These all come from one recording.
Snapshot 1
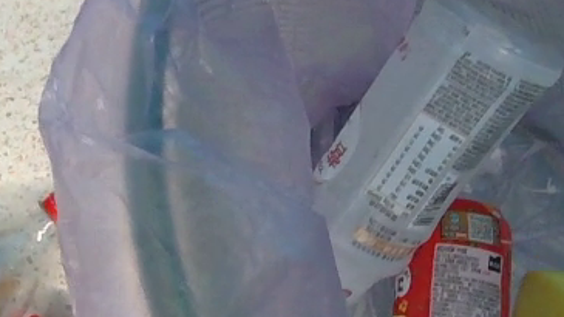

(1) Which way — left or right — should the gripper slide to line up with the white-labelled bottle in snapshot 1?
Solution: right
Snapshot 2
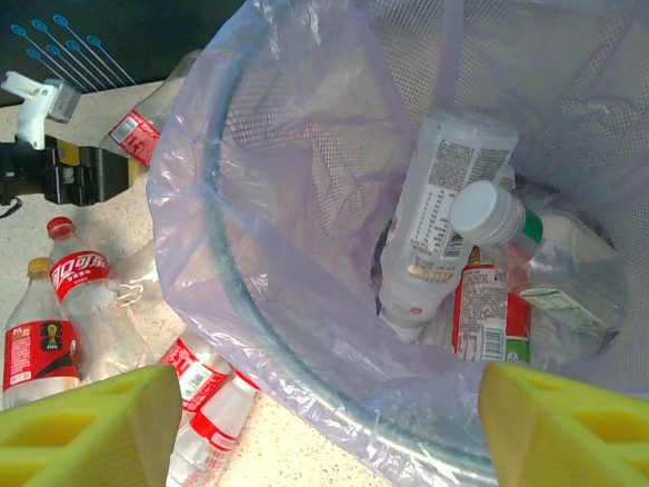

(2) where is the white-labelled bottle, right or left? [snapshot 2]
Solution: left
